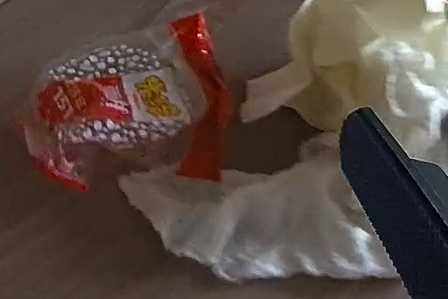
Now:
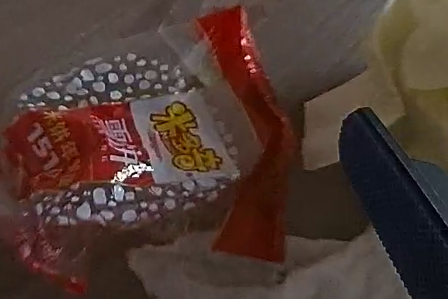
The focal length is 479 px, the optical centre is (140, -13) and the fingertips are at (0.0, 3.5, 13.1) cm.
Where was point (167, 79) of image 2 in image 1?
[147, 61]
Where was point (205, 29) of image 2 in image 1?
[175, 29]
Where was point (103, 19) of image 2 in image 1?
[106, 22]
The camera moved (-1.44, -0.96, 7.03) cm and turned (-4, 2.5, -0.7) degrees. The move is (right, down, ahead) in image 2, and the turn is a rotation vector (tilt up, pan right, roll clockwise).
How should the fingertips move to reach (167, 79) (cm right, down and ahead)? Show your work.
Same point in image 1: (147, 61)
Lens distortion: small
Without the rotation = (147, 61) rotated by (4, -2.5, 0.7) degrees = (125, 27)
Parallax in y = 27 - 79 = -52 px
Pixels from centre = 27 - (-13) = 40 px
Depth = (focal length × move down - pixels from centre × move ahead) / parallax = (479 × (-0.96) - 40 × 7.03) / (-52) = (-459.84 - 281.2) / (-52) = -741.04 / (-52) = 14.3 cm
Right of the camera = (x - centre x) × depth / focal length = (167 - 140) × 14.3 / 479 = 0.8 cm
Down from the camera = (y - centre y) × depth / focal length = (79 - (-13)) × 14.3 / 479 = 2.7 cm
Offset = (right, down, depth) - fingertips = (0.8, 2.7, 14.3) - (0.0, 3.5, 13.1) = (0.8, -0.8, 1.2) cm
Would the fingertips close on that exact spot? maybe
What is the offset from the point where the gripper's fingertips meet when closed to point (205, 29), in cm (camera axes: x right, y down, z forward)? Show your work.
Same point in image 1: (175, 29)
Lens distortion: small
Without the rotation = (175, 29) rotated by (4, -2.5, 0.7) degrees = (154, -4)
Parallax in x = 154 - 205 = -51 px
Pixels from centre = 154 - 140 = 14 px
Depth = (focal length × move right - pixels from centre × move ahead) / parallax = (479 × (-1.44) - 14 × 7.03) / (-51) = (-689.76 - 98.42) / (-51) = -788.18 / (-51) = 15.5 cm
Right of the camera = (x - centre x) × depth / focal length = (205 - 140) × 15.5 / 479 = 2.1 cm
Down from the camera = (y - centre y) × depth / focal length = (29 - (-13)) × 15.5 / 479 = 1.4 cm
Offset = (right, down, depth) - fingertips = (2.1, 1.4, 15.5) - (0.0, 3.5, 13.1) = (2.1, -2.1, 2.4) cm
Would the fingertips close on that exact spot? no
